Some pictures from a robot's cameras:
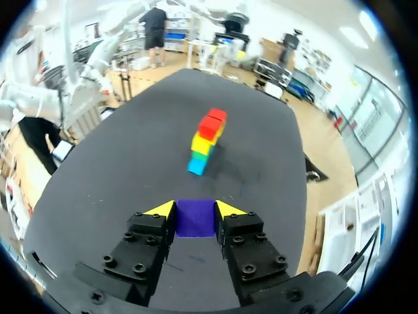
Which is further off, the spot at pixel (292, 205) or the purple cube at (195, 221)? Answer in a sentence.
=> Comparing the spot at pixel (292, 205) with the purple cube at (195, 221), the object at greater depth is the spot at pixel (292, 205).
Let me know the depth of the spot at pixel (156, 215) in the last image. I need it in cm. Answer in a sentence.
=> In camera coordinates, the spot at pixel (156, 215) in the last image has a depth of 8cm.
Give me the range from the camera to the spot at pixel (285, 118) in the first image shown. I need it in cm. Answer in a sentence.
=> Measured from the camera, the spot at pixel (285, 118) in the first image shown is 52cm away.
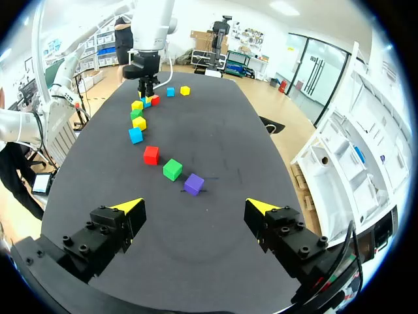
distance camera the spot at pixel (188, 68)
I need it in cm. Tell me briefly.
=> The depth of the spot at pixel (188, 68) is 323cm.
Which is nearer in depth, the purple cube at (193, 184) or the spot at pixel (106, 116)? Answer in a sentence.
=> Of the purple cube at (193, 184) and the spot at pixel (106, 116), nearest the camera position is the purple cube at (193, 184).
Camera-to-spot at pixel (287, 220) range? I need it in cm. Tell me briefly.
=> The spot at pixel (287, 220) sits 6cm from the camera.
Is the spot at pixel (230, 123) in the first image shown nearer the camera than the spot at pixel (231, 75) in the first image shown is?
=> yes
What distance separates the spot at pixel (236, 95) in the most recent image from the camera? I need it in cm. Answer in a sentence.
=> The photo places the spot at pixel (236, 95) in the most recent image at a depth of 65cm.
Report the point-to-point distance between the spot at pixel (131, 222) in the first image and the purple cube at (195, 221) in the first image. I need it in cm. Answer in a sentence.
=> The distance from the spot at pixel (131, 222) in the first image to the purple cube at (195, 221) in the first image is 5cm.
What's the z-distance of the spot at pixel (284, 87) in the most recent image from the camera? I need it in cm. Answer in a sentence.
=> The camera sees the spot at pixel (284, 87) in the most recent image at a depth of 345cm.
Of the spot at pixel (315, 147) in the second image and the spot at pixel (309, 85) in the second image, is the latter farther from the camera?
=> yes
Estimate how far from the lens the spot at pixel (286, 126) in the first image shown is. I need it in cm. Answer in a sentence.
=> The camera depth at the spot at pixel (286, 126) in the first image shown is 47cm.
